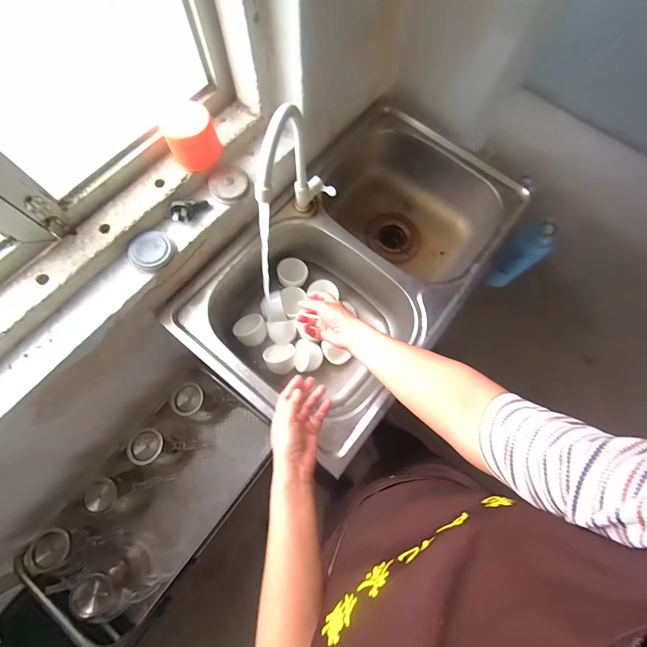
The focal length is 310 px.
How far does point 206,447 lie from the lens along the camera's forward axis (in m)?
0.884

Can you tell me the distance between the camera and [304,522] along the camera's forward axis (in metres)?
0.381

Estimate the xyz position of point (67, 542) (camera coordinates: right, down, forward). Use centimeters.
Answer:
(-57.9, 49.6, 69.8)

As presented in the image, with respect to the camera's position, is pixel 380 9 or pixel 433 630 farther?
pixel 380 9

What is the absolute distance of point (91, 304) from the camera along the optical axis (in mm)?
553

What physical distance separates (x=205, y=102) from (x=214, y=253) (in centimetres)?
30.1

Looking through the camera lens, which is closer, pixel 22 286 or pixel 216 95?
pixel 22 286

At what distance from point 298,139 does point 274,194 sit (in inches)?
7.14

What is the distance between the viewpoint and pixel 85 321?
544 mm

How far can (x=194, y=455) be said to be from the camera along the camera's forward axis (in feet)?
2.845

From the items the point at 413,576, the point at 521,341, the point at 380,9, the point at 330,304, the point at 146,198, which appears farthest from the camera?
the point at 521,341

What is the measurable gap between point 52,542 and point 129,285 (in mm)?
630

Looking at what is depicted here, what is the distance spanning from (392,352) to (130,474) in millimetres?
791

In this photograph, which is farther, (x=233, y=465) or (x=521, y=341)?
(x=521, y=341)

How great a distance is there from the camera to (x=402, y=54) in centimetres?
72.2

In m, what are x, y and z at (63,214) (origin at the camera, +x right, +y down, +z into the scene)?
(-0.444, -0.187, 0.528)

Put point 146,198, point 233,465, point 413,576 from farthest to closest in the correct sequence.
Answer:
point 233,465 → point 146,198 → point 413,576

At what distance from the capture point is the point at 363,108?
0.825 metres

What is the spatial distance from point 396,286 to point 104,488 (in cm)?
83.2

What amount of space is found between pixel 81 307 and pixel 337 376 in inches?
21.51

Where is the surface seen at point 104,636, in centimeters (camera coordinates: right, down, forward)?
(-49.0, 70.1, 69.2)

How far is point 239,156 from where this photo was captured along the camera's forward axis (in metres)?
0.639

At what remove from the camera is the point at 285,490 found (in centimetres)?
39.6
